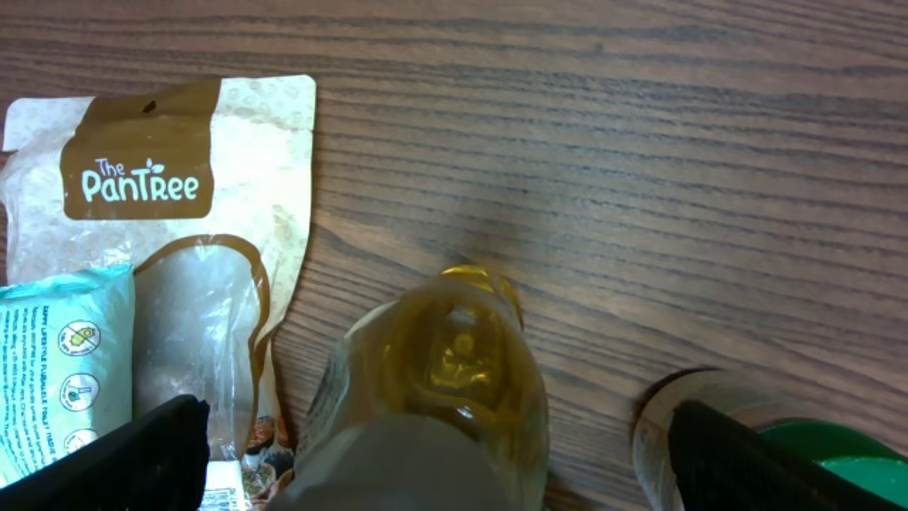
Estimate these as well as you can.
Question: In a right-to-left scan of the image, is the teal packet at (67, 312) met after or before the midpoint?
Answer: after

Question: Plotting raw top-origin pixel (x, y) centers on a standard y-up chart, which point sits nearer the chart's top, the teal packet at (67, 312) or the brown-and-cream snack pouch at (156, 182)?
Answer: the teal packet

